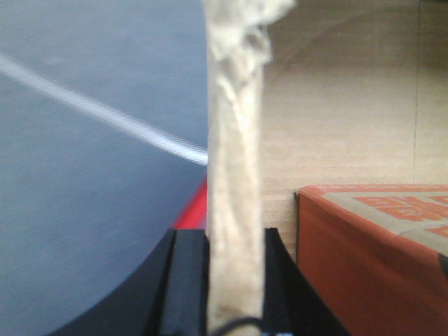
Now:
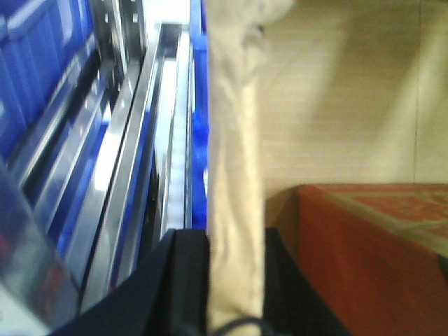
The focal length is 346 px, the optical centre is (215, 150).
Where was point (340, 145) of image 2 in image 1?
[340, 145]
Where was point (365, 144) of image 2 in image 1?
[364, 144]
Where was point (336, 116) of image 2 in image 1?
[335, 116]
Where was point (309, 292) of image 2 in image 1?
on the gripper
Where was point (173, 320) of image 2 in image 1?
on the gripper
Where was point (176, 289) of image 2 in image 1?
on the gripper
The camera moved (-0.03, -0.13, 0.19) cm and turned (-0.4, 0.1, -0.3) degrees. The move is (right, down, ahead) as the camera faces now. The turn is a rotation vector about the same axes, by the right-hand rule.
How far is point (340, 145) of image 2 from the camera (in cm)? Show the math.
In image 1: (340, 145)
Lens distortion: small
Without the rotation = (340, 145) rotated by (0.4, -0.1, 0.3) degrees = (339, 143)
Shift in y = 143 - 145 = -2 px, too small to triangulate
Depth ≈ 26.0 cm
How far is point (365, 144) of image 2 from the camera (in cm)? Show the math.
In image 1: (364, 144)
Lens distortion: small
Without the rotation = (364, 144) rotated by (0.4, -0.1, 0.3) degrees = (363, 142)
Shift in x = 363 - 365 = -2 px, too small to triangulate
Depth ≈ 26.2 cm
